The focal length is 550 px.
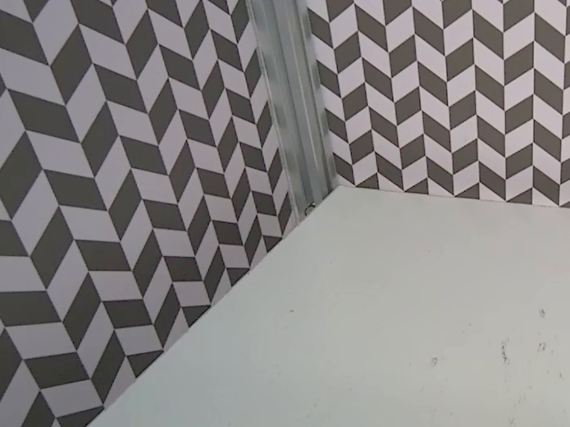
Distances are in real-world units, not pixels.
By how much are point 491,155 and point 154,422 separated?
0.313 metres

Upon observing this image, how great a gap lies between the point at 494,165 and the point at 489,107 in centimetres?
5.0

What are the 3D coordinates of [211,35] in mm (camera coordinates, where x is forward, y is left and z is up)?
(473, 47, 124)

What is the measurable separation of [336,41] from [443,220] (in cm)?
17.6

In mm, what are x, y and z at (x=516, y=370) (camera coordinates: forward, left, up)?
(286, -123, -83)

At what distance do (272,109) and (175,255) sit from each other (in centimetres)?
15.1

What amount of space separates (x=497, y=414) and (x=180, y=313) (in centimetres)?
26.4

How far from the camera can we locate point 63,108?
0.381 meters

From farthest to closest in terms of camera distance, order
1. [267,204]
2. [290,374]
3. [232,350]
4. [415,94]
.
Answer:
[267,204] > [415,94] > [232,350] > [290,374]

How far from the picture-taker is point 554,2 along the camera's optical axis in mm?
390

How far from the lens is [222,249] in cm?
49.8

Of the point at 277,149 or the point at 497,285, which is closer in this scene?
the point at 497,285

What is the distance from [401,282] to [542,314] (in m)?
0.102

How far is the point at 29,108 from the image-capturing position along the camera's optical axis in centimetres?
36.7

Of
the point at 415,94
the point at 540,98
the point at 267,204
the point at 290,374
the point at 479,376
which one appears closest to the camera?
the point at 479,376

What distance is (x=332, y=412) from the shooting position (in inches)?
11.78

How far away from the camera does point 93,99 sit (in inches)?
15.65

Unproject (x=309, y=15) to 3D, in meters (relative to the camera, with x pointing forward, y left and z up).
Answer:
(0.506, -0.024, 0.158)

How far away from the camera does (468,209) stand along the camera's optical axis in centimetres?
45.1

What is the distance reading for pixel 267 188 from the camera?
1.779 feet

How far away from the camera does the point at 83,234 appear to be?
1.306ft

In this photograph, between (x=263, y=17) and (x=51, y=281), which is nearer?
(x=51, y=281)

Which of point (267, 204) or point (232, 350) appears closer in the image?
point (232, 350)
